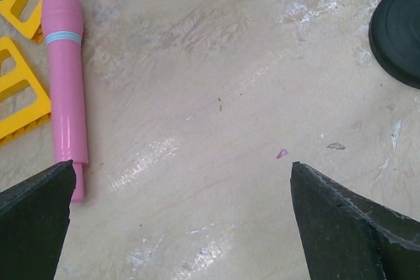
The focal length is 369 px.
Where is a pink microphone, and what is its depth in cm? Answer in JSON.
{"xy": [65, 83], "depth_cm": 37.4}
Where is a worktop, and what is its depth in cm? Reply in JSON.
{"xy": [219, 97], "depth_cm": 36.1}
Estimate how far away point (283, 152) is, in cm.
33.0
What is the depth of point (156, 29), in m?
0.403
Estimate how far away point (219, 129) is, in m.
0.352
